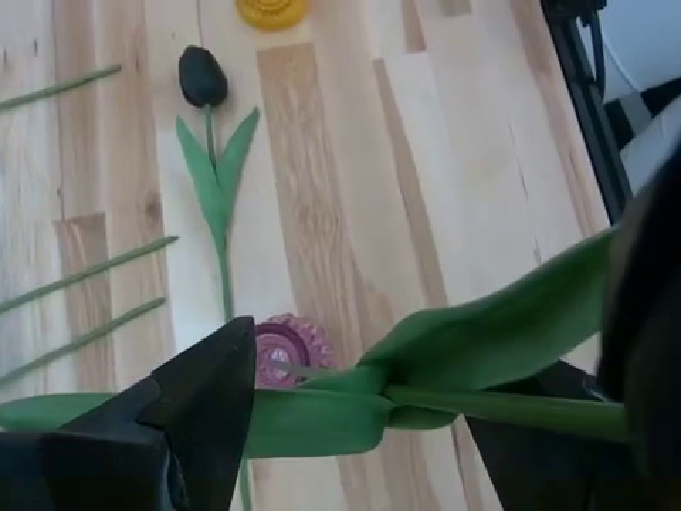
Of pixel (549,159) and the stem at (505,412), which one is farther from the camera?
pixel (549,159)
